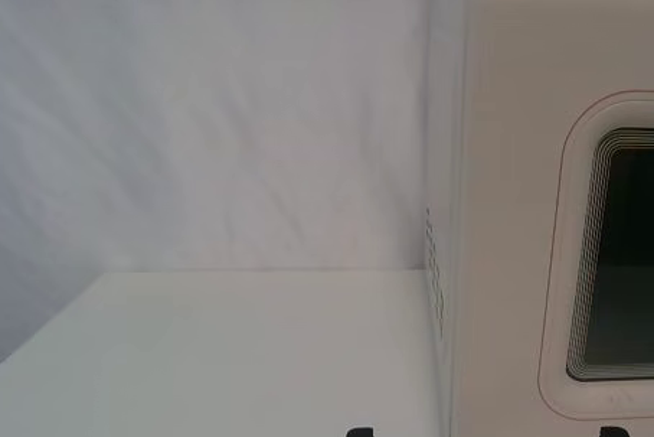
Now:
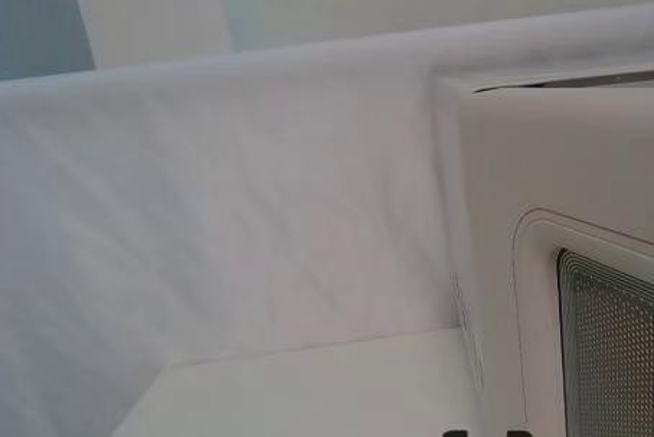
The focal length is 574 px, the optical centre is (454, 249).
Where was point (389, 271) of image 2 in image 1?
[358, 201]
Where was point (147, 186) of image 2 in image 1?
[106, 70]
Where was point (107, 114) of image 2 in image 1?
out of view
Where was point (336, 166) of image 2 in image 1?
[316, 79]
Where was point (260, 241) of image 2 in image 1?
[224, 149]
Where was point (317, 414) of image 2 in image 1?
[263, 335]
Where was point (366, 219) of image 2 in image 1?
[341, 142]
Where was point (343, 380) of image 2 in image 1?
[295, 305]
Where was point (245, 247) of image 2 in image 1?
[207, 153]
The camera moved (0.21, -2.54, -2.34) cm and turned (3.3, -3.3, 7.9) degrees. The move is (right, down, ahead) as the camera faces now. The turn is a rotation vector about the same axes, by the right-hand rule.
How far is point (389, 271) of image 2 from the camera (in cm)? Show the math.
Same point in image 1: (358, 201)
Lens distortion: small
With the camera's turn undone = (358, 201) rotated by (-3.3, 3.3, -7.9) degrees = (388, 246)
Shift in y = 246 - 271 = -25 px
Pixels from centre = 246 - 249 = -3 px
Depth = (focal length * move down - pixels from centre * move ahead) / shift = (574 * (-2.54) - (-3) * (-2.34)) / (-25) = (-1457.96 - 7.02) / (-25) = -1464.98 / (-25) = 58.6 cm
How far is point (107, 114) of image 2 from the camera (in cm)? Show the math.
Same point in image 1: out of view, so can't triangulate
Depth by eye: about 50.5 cm
